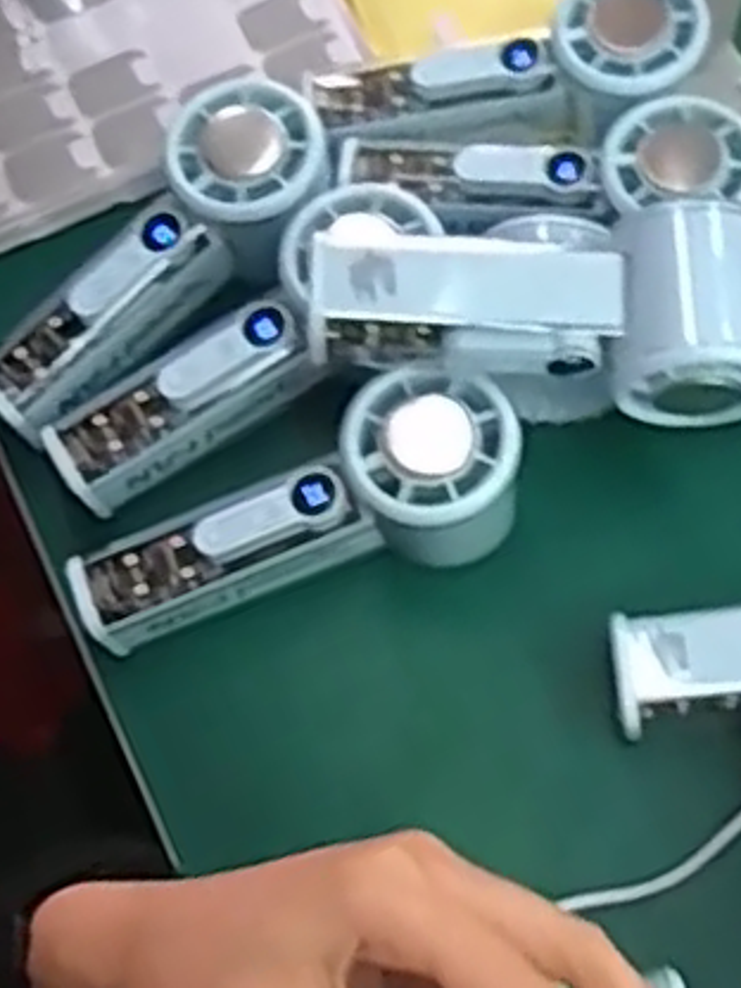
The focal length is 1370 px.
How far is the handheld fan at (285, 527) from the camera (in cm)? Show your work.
Edges: (64, 565), (522, 441)
Real span ≈ 16.0 cm
Span in pixels = sqrt((522 - 64)^2 + (565 - 441)^2) = 474 px
Distance = focal length * real span / span in pixels = 1370 * 16.0 / 474 = 46.2 cm
